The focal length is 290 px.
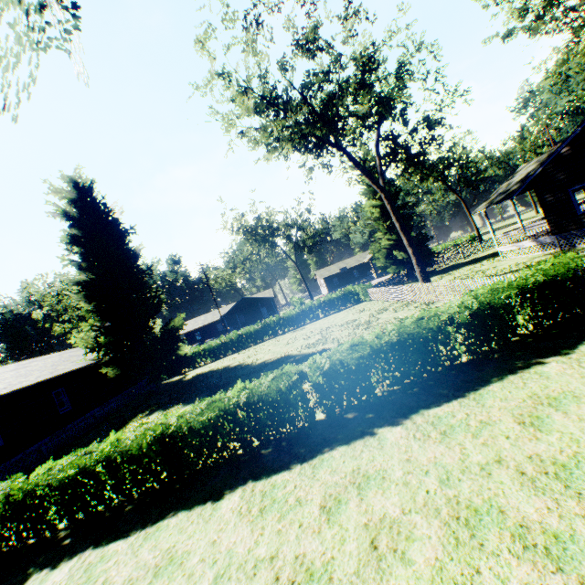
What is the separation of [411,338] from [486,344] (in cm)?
212

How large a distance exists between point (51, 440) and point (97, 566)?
16725mm

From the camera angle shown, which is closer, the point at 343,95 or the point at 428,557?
the point at 428,557

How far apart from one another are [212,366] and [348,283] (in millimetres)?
44566

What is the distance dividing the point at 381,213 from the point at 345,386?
28.8 metres

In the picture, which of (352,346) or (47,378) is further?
(47,378)

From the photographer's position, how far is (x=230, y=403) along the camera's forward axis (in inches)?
316

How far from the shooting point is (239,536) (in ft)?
17.8

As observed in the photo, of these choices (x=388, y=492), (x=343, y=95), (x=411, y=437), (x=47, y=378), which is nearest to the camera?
(x=388, y=492)

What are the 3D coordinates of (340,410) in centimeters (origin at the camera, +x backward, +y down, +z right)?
(-799, 323, 131)

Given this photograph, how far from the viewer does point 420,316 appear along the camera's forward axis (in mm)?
9094

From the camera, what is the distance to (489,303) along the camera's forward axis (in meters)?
9.07

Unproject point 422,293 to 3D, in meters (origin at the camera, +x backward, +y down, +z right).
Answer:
(-18.92, 0.09, 8.43)

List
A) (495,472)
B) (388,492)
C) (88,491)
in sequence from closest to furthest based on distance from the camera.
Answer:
(495,472)
(388,492)
(88,491)

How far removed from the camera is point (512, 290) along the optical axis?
8.31 meters

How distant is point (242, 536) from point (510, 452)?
4.94 m

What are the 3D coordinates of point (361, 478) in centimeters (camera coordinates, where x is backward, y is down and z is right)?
(-567, 361, 134)

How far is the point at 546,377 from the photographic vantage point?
6520 mm

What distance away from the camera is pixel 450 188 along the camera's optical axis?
5444 centimetres

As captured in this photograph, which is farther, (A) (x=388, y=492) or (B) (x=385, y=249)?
(B) (x=385, y=249)

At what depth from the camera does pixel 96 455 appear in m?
8.22

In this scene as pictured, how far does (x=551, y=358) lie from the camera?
7180mm

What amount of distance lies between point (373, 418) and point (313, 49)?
19372 millimetres
